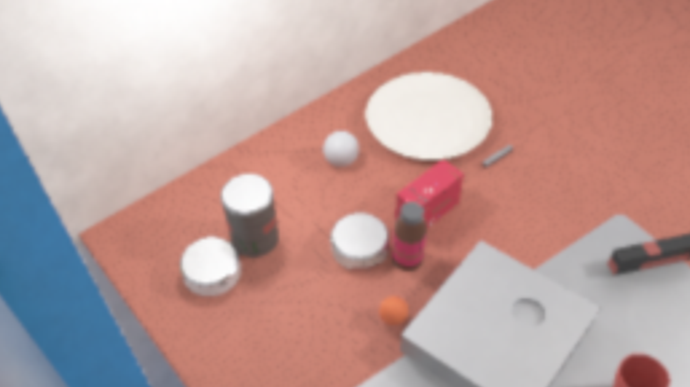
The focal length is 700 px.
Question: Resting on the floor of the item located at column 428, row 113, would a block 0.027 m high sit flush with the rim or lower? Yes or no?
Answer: No

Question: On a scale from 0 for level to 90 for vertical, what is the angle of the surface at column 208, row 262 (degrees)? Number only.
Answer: 0

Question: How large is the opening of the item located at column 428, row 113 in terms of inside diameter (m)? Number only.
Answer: 0.205

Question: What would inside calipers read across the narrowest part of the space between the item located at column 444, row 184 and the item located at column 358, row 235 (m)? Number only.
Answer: 0.030

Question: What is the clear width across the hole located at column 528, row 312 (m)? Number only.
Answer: 0.043

